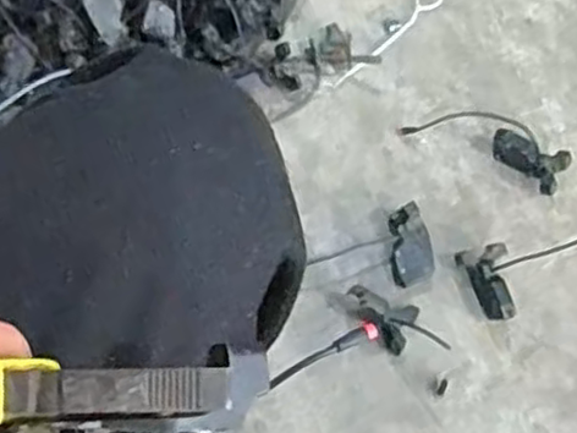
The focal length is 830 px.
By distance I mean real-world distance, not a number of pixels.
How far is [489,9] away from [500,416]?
0.471 m

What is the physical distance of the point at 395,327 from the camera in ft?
2.635

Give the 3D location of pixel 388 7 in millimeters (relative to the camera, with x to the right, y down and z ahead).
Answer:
(114, -239, 972)

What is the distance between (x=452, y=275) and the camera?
85.6cm

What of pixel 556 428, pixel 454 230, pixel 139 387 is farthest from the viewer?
pixel 454 230

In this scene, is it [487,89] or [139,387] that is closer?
[139,387]

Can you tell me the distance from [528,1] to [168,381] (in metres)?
0.875

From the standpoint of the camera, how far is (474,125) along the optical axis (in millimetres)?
912

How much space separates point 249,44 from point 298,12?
7.9 centimetres

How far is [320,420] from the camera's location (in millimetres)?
785

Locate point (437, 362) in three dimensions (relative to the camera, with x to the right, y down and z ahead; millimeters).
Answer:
(145, 143, 806)

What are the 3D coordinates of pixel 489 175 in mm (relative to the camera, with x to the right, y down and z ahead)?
(213, -43, 887)

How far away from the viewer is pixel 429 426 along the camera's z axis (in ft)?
2.593

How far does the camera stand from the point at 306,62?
3.050 feet

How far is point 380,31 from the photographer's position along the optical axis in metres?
0.958

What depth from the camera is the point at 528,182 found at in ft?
2.890

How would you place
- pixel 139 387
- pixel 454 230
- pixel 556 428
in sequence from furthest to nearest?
pixel 454 230, pixel 556 428, pixel 139 387

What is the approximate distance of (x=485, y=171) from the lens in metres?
0.889

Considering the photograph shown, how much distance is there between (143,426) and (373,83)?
2.440 feet

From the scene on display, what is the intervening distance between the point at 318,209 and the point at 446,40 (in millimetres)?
256

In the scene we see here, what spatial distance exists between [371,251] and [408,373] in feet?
0.429

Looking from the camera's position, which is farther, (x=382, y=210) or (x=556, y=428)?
(x=382, y=210)

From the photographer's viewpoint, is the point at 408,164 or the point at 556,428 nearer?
the point at 556,428
